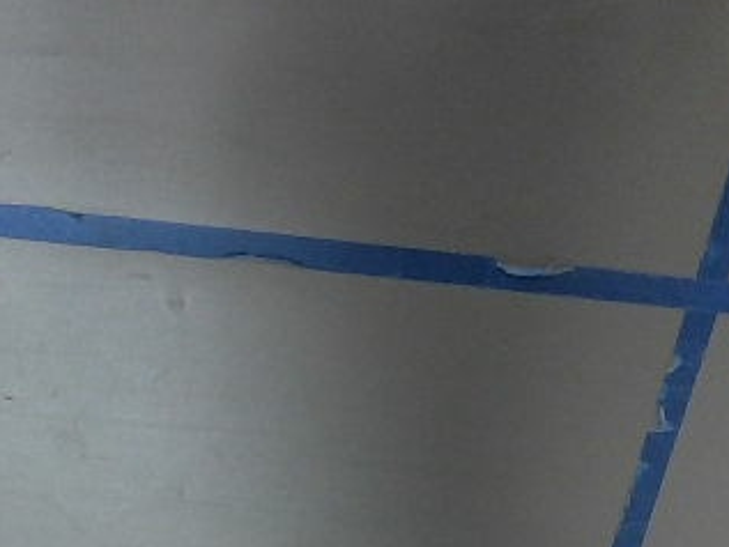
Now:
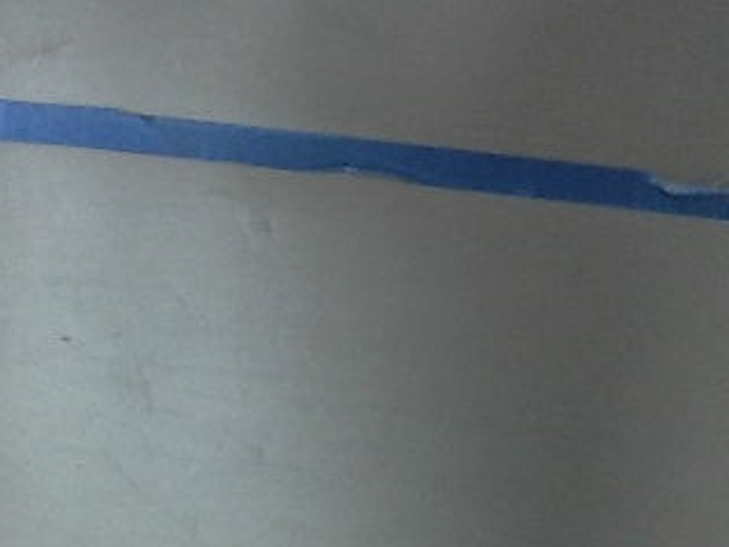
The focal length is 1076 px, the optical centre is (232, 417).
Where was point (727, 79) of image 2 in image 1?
[555, 183]
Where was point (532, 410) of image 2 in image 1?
[409, 452]
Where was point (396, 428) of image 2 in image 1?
[296, 469]
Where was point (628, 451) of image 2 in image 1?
[490, 484]
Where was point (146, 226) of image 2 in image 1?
[77, 304]
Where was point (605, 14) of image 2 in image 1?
[454, 133]
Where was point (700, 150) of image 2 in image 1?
[536, 240]
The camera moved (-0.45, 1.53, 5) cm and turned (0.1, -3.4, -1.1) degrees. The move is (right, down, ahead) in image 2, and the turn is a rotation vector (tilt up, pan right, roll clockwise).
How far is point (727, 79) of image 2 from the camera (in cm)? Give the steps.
Match in image 1: (555, 183)
Lens distortion: small
With the camera's turn undone = (555, 183) rotated by (-0.1, 3.4, 1.1) degrees = (630, 187)
Shift in y = 187 − 79 = 108 px
Pixels from centre = 187 − 417 = -230 px
Depth = (focal length × move down − pixels from centre × move ahead) ÷ shift = (1076 × 1.53 − (-230) × 5) ÷ 108 = (1646.28 − (-1150)) ÷ 108 = 2796.28 ÷ 108 = 25.9 cm
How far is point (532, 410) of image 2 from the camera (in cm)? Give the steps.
Match in image 1: (409, 452)
Lens distortion: small
With the camera's turn undone = (409, 452) rotated by (-0.1, 3.4, 1.1) degrees = (475, 458)
Shift in x = 475 − 532 = -57 px
Pixels from centre = 475 − 232 = 243 px
Depth = (focal length × move right − pixels from centre × move ahead) ÷ shift = (1076 × (-0.45) − 243 × 5) ÷ (-57) = (-484.2 − 1215) ÷ (-57) = -1699.2 ÷ (-57) = 29.8 cm
